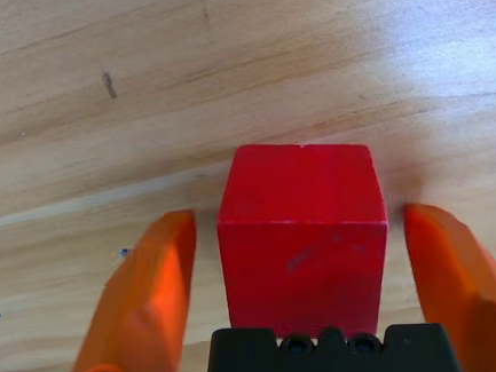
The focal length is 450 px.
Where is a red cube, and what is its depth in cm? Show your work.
Position in the image: (301, 234)
Endpoints: (219, 239), (386, 239)
Size in pixels = 386 - 219 = 167 px
True size ≈ 3.9 cm
Distance from the camera = focal length · true size / size in pixels = 450 · 3.9 / 167 = 10.5 cm
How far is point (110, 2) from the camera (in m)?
0.118
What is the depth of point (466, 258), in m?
0.109
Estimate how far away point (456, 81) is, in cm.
12.4
